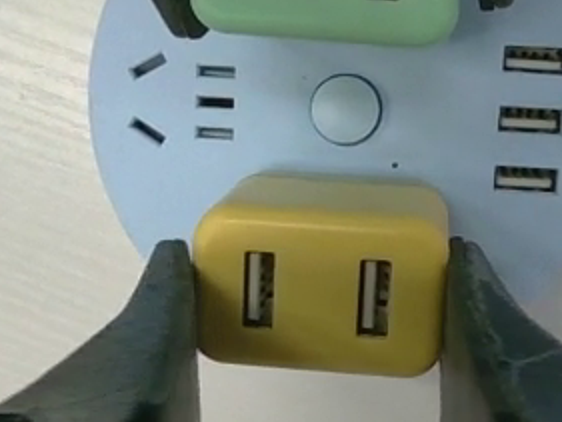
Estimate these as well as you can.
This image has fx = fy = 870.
Query: i need the depth for pixel (393, 49)
Report lengths in centimeters. No need to be exact. Reply in plain English.
Result: From the lens, pixel (393, 49) is about 17 centimetres away.
Query: Farther one, pixel (223, 361) or pixel (387, 155)? Reply in plain English.
Result: As for pixel (223, 361) and pixel (387, 155), the farther away is pixel (387, 155).
Query: Tell me the distance from the camera to pixel (21, 311). Report lengths in centimeters. No need to be exact. Reply in plain English.
Result: The camera is separated from pixel (21, 311) by 23 centimetres.
Query: How distant is pixel (199, 57) from pixel (223, 361) in centimeters? No need to be exact. Reply in plain English.
Result: Measured in 3D, the distance from pixel (223, 361) to pixel (199, 57) is 8 centimetres.
